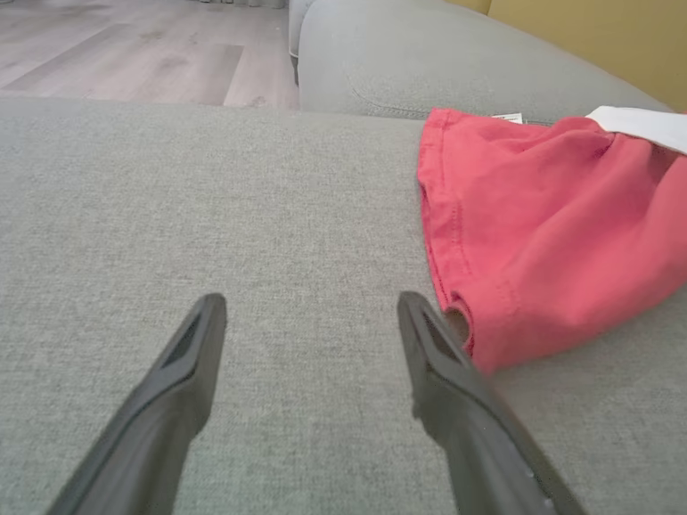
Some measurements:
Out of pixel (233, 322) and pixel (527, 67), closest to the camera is pixel (233, 322).
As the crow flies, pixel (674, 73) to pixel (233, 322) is 37.1 inches.
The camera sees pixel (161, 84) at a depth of 60.5 inches.
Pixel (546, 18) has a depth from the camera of 46.4 inches.
